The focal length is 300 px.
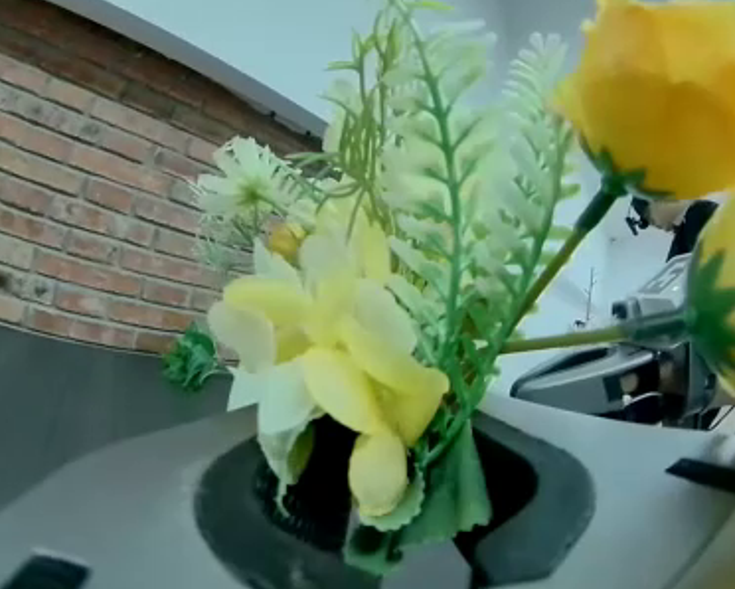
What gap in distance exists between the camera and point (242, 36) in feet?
1.64

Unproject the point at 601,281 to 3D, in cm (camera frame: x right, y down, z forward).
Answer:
(291.6, -6.6, 311.4)

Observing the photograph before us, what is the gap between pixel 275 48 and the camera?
0.56 m

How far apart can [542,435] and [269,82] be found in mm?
781

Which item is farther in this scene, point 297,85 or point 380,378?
point 297,85

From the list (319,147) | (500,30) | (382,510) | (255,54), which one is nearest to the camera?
(382,510)

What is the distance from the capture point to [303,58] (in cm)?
60.7

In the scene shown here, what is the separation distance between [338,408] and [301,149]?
87.5cm

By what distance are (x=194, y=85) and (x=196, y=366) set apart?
0.65 metres

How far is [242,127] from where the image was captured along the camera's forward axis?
67.7 centimetres

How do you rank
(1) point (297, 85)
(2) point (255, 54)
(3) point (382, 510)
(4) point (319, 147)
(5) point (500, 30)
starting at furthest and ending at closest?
1. (5) point (500, 30)
2. (4) point (319, 147)
3. (1) point (297, 85)
4. (2) point (255, 54)
5. (3) point (382, 510)

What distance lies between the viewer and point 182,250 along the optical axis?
653mm

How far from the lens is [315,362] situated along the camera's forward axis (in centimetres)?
7.8

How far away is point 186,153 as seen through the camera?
0.61 metres

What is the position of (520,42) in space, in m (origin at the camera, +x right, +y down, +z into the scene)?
(0.951, -1.554, 1.307)

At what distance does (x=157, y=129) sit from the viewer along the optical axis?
551 mm

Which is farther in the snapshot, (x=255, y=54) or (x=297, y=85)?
(x=297, y=85)

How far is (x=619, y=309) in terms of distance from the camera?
214 millimetres

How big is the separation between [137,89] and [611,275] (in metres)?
4.40

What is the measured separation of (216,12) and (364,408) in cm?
81.5

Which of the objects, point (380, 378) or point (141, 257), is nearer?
point (380, 378)

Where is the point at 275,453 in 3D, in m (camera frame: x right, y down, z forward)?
(-0.024, 0.042, 0.075)

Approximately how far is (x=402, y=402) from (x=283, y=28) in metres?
0.86
